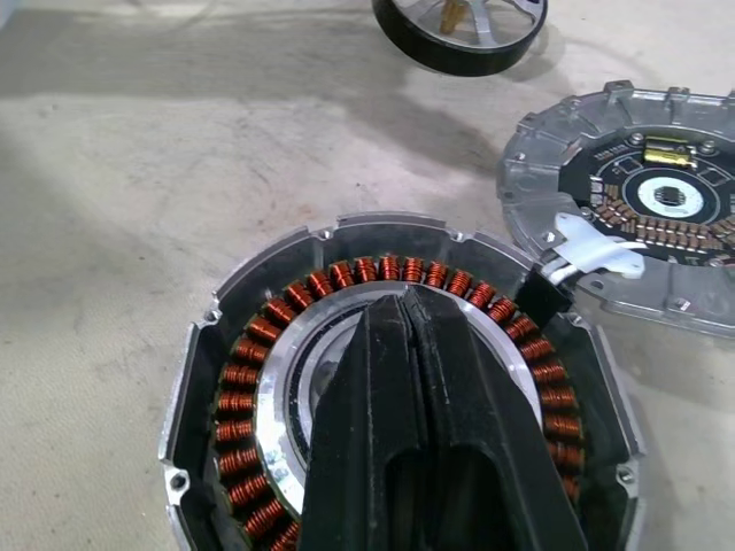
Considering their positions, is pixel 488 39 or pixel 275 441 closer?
pixel 275 441

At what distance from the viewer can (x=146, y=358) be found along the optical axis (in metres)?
0.125

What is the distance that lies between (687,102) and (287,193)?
0.446 feet

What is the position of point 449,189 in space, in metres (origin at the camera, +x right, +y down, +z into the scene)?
(0.033, -0.032, 0.169)

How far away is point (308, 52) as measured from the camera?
0.215 m

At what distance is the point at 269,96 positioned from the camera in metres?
0.194

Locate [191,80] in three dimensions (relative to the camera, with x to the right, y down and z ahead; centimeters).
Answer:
(-7.5, -8.6, 19.7)

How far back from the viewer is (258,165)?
171 millimetres

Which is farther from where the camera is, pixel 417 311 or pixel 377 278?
pixel 377 278

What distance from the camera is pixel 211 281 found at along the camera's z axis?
0.141m

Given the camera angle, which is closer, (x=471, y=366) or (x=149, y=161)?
(x=471, y=366)

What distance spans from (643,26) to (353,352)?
0.881 ft

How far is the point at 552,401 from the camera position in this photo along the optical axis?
0.331 feet

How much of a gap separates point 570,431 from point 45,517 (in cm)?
12.0

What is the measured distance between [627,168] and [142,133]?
173mm

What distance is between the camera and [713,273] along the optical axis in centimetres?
10.8

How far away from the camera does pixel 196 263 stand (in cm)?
14.4

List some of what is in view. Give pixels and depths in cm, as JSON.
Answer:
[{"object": "housing", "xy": [267, 276], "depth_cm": 11.5}]
